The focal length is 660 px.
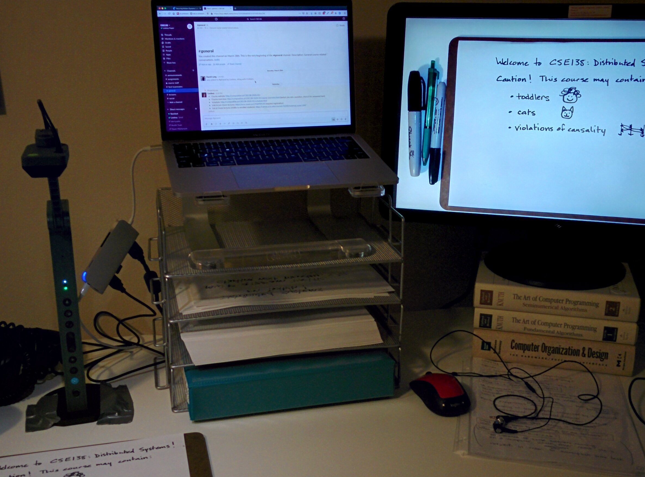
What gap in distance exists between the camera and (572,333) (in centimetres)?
106

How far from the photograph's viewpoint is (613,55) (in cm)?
101

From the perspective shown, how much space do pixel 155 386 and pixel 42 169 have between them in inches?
15.1

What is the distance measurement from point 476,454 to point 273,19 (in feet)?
2.28

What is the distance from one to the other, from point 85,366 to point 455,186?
680mm

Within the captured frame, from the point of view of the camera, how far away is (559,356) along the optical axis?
1.07m

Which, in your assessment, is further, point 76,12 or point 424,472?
point 76,12

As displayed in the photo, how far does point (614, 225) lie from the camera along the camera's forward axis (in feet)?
3.49

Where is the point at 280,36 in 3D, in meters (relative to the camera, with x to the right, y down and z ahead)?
(-0.06, -0.31, 1.03)

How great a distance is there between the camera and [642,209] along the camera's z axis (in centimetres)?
105

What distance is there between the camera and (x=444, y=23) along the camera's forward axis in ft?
3.43

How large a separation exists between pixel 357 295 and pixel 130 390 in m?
0.38

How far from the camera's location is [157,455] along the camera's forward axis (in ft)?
2.79

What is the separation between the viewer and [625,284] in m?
1.07

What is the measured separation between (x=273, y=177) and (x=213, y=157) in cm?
12

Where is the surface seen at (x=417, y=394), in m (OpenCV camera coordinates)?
(0.14, 0.24, 1.00)

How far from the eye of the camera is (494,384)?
1.03m

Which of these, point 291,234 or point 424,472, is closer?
point 424,472

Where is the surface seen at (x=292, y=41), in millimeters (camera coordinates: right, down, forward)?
(-46, -306, 1039)

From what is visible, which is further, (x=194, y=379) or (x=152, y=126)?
(x=152, y=126)

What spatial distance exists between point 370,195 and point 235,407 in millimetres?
352
